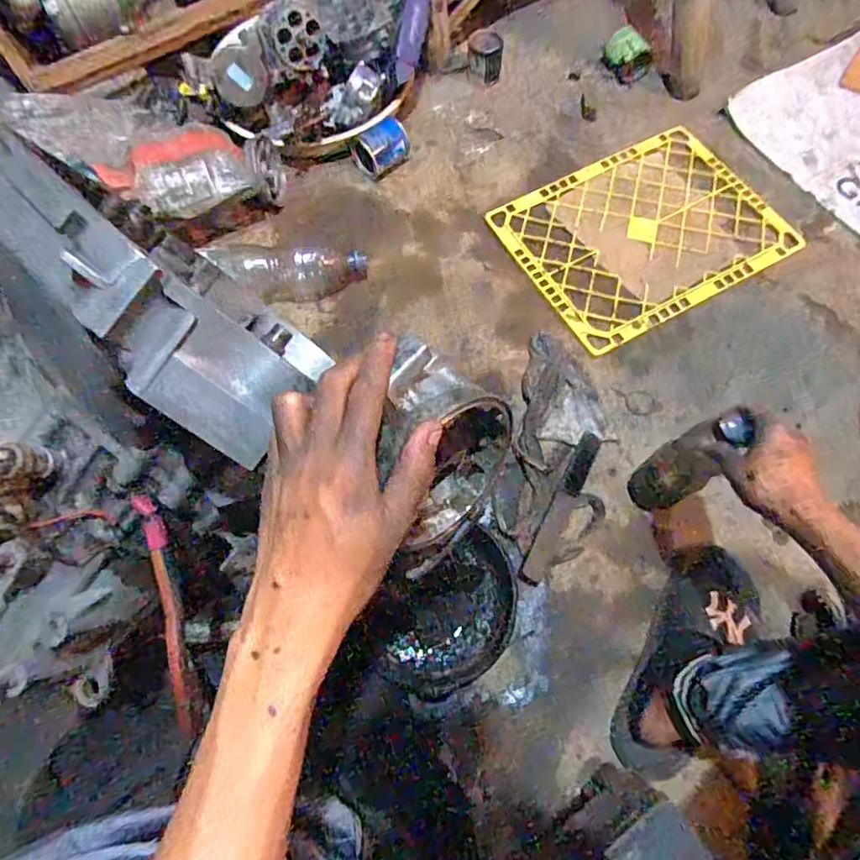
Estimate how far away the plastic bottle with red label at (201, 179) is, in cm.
88.4
